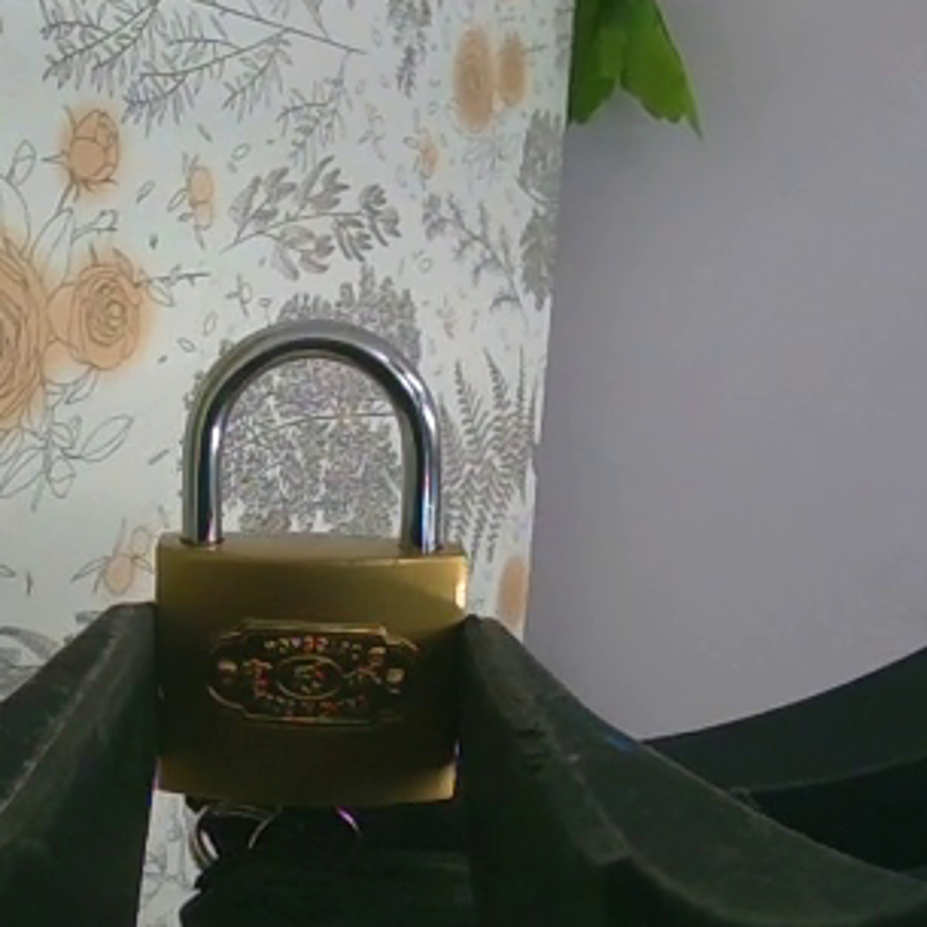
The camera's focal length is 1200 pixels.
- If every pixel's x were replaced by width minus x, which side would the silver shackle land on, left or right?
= right
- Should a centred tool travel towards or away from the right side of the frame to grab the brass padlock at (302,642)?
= away from
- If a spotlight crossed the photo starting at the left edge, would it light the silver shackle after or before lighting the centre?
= before
